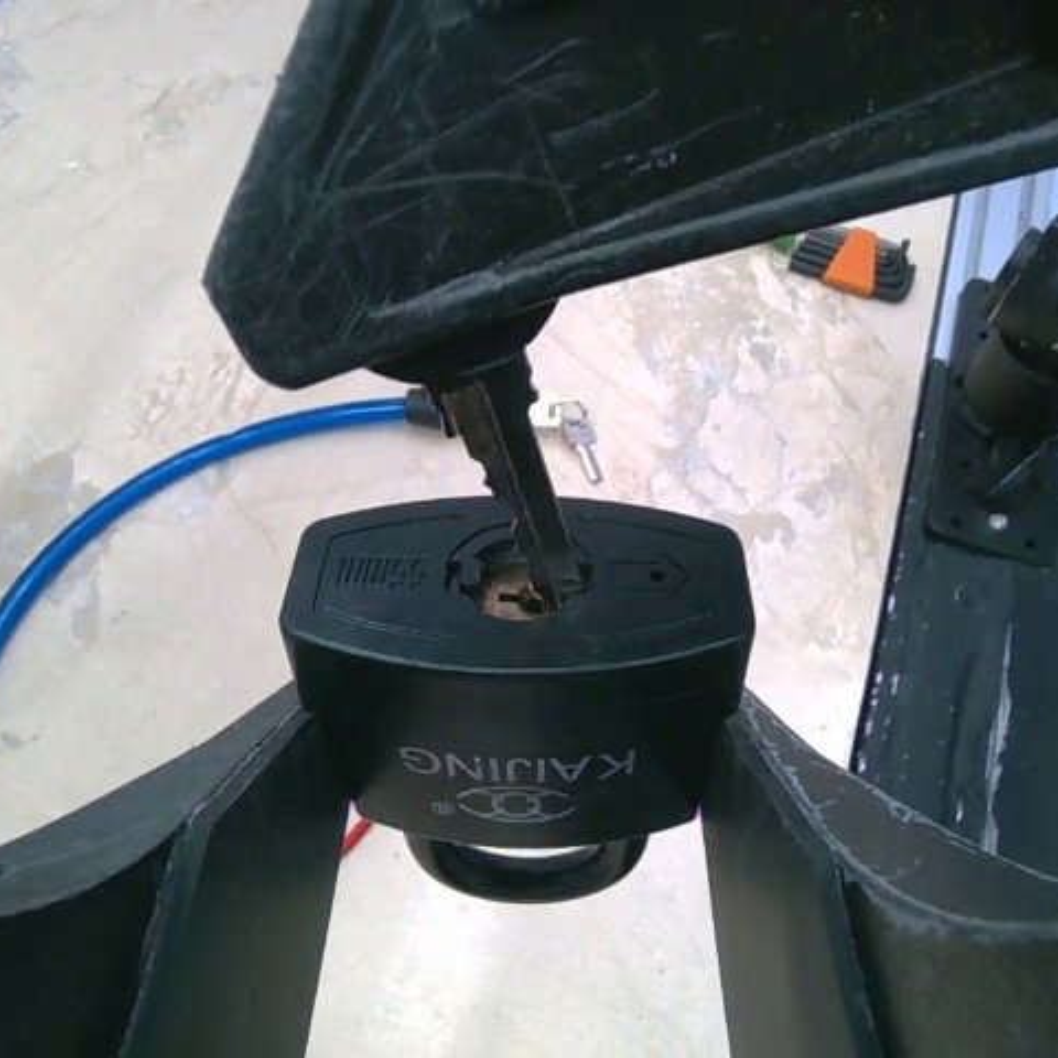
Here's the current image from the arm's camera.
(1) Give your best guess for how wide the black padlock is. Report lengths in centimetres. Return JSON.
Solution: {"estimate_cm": 5.4}
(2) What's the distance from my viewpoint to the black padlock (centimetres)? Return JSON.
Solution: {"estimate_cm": 11.1}
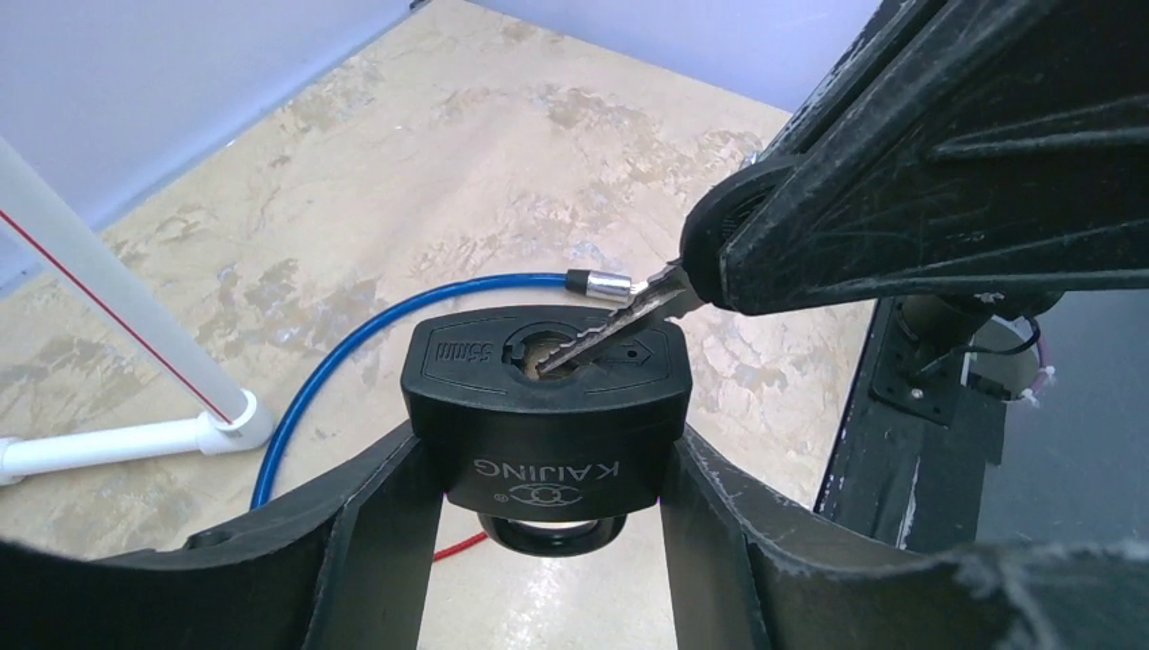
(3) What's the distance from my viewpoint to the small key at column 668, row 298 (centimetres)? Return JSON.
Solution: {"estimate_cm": 10.6}
